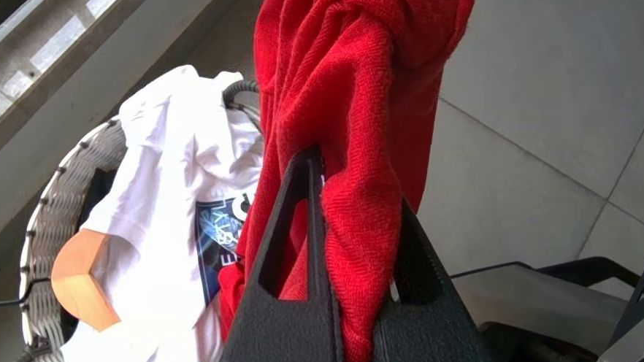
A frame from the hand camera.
Depth estimate for the small round woven laundry basket at (59, 225), please.
Options: 0.271 meters | 0.554 meters
Answer: 0.554 meters
how about pixel (207, 125), is it farther than 1 meter from the camera
Options: No | Yes
Answer: No
how far away is pixel (526, 168) from the camera in this shot
Options: 0.927 meters | 0.431 meters
Answer: 0.927 meters
Find out if pixel (78, 255) is farther than 0.24 meters from the camera
Options: Yes | No
Answer: Yes
Do you think pixel (171, 131) or pixel (349, 175) is closer to the camera?
Options: pixel (349, 175) | pixel (171, 131)
Answer: pixel (349, 175)
Estimate how far from the lens pixel (254, 356) is.
Options: 0.053 meters | 0.080 meters | 0.120 meters
Answer: 0.080 meters
I need the actual distance from pixel (207, 125) to the small round woven laundry basket at (59, 225), not the on-screen one.
Options: 0.431 meters | 0.850 meters | 0.219 meters | 0.111 meters
Answer: 0.219 meters
